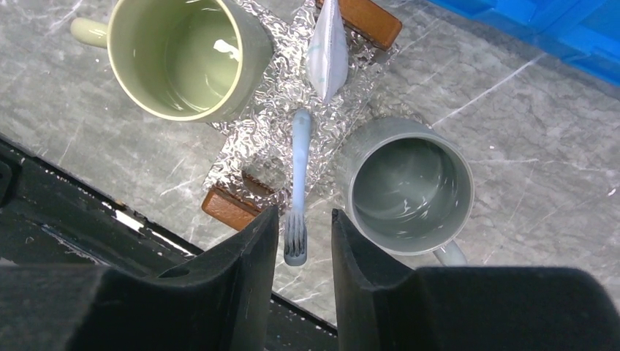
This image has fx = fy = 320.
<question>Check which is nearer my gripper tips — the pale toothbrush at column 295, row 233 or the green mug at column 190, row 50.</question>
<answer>pale toothbrush</answer>
